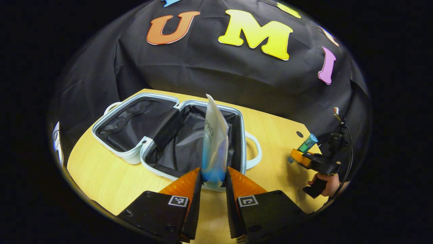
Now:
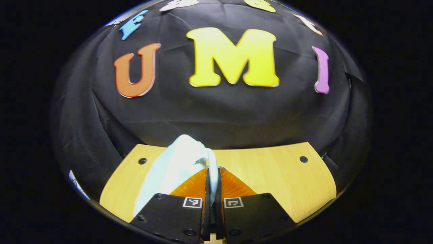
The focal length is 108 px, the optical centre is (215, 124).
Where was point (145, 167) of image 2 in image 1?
hidden
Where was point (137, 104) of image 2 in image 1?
[160, 50]
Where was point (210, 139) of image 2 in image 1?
[220, 88]
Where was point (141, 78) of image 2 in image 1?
[174, 31]
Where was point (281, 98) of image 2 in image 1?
[288, 71]
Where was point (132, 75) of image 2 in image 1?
[166, 29]
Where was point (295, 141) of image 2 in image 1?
[293, 119]
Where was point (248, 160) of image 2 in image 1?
[248, 117]
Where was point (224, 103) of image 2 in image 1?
[240, 60]
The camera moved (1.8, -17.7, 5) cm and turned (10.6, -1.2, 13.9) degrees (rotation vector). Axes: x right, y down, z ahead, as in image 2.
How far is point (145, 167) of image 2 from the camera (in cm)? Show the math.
Match in image 1: hidden, so can't triangulate
Estimated depth ≈ 40.5 cm
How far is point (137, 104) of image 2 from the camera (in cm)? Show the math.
Match in image 1: (160, 50)
Lens distortion: too large to triangulate
Estimated depth ≈ 41.5 cm
